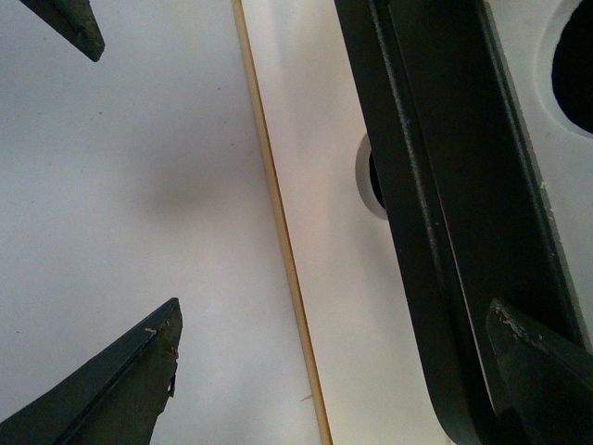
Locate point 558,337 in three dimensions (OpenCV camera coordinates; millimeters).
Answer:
(60, 26, 84)

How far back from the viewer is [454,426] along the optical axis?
8.6 cm

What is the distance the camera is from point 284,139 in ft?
0.726

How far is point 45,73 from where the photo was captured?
205 millimetres

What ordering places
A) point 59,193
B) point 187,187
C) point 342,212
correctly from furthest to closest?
point 187,187 → point 59,193 → point 342,212

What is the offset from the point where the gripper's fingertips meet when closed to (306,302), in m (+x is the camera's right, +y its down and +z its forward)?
(-0.002, 0.024, 0.125)

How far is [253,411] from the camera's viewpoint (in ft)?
0.712

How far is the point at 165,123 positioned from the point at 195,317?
0.120 meters

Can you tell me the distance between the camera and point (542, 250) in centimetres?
9.1

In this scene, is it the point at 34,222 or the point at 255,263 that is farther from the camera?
the point at 255,263

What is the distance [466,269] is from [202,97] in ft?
0.688

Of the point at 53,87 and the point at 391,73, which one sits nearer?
the point at 391,73

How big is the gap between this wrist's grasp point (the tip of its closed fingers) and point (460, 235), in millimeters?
39

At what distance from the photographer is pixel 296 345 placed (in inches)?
9.33

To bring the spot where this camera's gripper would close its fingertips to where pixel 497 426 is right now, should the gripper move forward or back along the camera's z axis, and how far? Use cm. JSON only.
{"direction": "back", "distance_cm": 1.9}

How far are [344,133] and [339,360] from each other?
118 mm

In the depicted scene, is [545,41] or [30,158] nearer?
[545,41]

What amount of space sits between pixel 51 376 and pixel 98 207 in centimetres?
8.8

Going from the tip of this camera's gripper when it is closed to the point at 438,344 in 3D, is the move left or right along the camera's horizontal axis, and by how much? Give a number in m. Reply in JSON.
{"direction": "right", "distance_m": 0.025}

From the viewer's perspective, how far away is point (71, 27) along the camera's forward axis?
0.107 meters

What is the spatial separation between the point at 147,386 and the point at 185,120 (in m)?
0.189

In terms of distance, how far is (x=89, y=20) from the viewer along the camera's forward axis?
110 mm

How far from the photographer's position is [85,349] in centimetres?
18.7

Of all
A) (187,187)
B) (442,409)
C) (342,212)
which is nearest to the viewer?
(442,409)

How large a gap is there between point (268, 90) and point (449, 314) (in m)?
0.191

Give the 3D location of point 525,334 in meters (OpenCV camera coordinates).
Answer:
(0.054, 0.025, 0.087)

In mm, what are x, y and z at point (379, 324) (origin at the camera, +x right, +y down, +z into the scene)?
(36, 42, 160)
